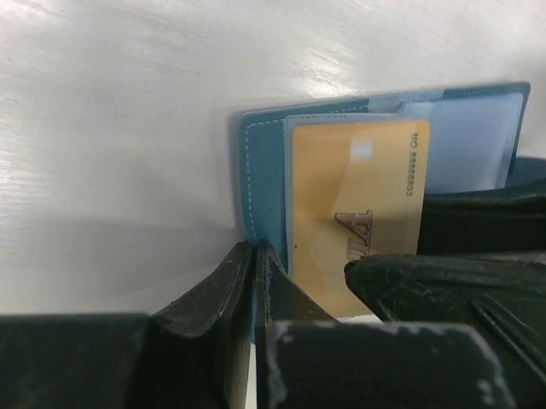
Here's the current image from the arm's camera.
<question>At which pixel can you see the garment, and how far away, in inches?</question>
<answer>not in the image</answer>
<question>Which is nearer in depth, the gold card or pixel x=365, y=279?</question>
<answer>pixel x=365, y=279</answer>
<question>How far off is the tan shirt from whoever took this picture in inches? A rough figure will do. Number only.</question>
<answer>tan shirt not visible</answer>
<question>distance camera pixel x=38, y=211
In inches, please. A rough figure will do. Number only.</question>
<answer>5</answer>
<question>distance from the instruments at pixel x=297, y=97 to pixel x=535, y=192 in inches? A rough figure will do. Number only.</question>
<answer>no instruments in this image</answer>
